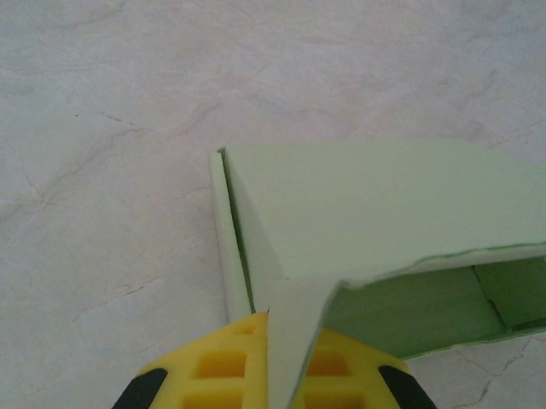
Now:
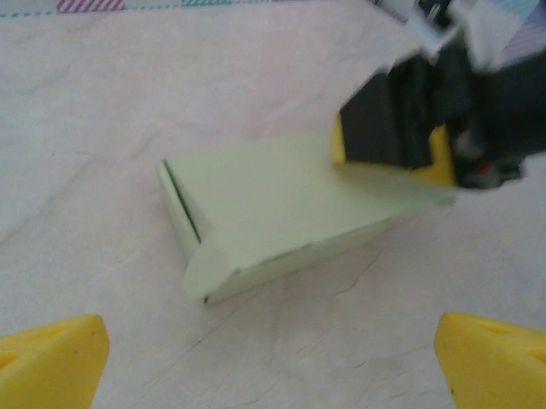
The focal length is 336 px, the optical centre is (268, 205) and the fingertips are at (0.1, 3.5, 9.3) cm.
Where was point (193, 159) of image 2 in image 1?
[262, 153]
